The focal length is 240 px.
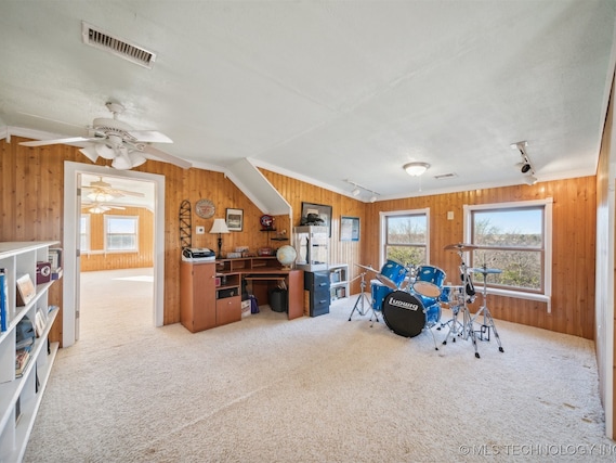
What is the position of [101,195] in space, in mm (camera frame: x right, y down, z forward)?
(-4636, -799, 5508)

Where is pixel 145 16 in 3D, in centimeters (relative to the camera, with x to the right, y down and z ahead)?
(-84, -111, 127)

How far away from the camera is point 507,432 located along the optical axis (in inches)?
67.4

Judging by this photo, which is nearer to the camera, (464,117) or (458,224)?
(464,117)

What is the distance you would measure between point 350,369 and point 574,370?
233 centimetres

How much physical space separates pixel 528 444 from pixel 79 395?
3.46 meters

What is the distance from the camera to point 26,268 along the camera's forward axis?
6.31ft

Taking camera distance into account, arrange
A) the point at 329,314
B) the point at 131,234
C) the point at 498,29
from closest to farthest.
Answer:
the point at 498,29 → the point at 329,314 → the point at 131,234

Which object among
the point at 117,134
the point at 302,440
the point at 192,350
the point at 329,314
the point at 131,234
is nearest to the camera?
the point at 302,440

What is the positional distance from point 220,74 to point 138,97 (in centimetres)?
82

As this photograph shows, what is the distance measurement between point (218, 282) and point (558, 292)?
5039mm

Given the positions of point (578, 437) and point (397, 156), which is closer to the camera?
point (578, 437)

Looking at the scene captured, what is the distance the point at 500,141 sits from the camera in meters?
2.60

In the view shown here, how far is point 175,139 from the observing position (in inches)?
115

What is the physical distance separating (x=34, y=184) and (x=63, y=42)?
7.10 feet

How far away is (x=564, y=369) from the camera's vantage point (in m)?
2.52

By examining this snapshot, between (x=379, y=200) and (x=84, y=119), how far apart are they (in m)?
5.10

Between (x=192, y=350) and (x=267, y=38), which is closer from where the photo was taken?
(x=267, y=38)

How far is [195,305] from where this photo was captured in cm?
338

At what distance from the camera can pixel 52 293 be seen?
2.88 metres

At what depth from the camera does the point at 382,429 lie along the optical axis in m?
1.72

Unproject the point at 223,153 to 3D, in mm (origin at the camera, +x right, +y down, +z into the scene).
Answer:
(-1191, -1101, 3451)

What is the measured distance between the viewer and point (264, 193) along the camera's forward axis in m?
4.26
